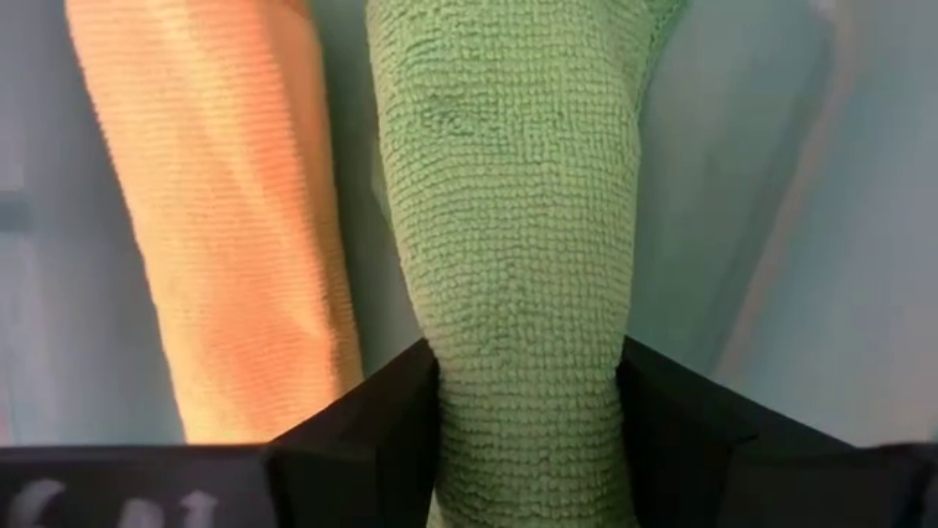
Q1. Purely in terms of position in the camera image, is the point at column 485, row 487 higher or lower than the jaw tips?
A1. In the camera image, the point at column 485, row 487 appears lower than the jaw tips.

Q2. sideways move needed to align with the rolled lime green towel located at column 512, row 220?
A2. Best guess: 3 mm to the left.

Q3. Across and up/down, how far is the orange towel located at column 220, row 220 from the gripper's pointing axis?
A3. Go 70 mm to the left and 28 mm up.

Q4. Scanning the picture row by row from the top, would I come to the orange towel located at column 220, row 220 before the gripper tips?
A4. Yes.

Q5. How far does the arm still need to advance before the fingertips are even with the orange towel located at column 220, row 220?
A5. 12 mm from the fingertips.

